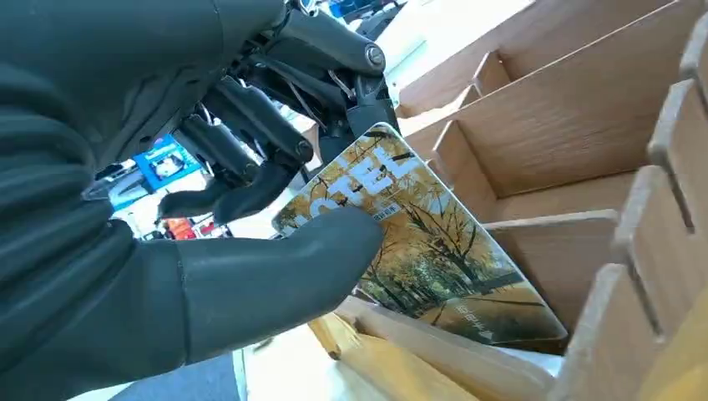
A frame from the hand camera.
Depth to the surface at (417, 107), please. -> About 0.237 metres
